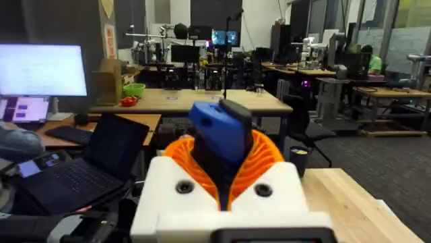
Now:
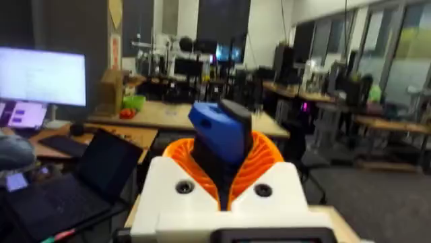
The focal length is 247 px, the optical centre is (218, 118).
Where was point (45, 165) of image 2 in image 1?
[54, 152]
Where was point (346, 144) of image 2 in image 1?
[349, 114]
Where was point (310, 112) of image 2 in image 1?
[311, 87]
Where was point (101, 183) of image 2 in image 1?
[111, 163]
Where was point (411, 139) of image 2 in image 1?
[415, 105]
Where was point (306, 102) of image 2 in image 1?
[306, 78]
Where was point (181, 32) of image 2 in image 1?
[175, 20]
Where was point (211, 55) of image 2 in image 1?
[207, 40]
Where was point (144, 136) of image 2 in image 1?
[148, 122]
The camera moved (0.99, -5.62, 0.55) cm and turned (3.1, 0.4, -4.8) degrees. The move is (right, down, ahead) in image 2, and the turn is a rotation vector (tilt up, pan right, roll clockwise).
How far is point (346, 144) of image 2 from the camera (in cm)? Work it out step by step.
Same point in image 1: (349, 114)
Lens distortion: small
Without the rotation = (349, 114) rotated by (-3.1, -0.4, 4.8) degrees = (346, 138)
Disparity in y = 138 − 144 = -6 px, too small to triangulate
Depth ≈ 414.6 cm
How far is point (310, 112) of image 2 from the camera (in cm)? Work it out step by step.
Same point in image 1: (311, 87)
Lens distortion: small
Without the rotation = (311, 87) rotated by (-3.1, -0.4, 4.8) degrees = (310, 108)
Disparity in y = 108 − 112 = -4 px, too small to triangulate
Depth ≈ 447.3 cm
